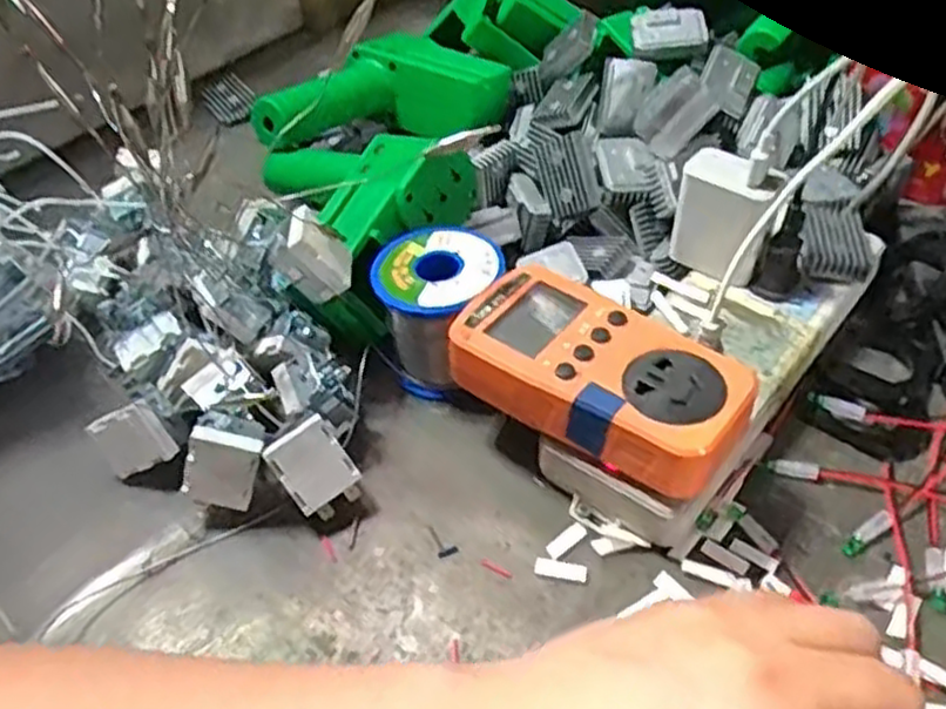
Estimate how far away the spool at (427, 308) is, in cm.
43.8
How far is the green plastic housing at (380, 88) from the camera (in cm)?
55.4
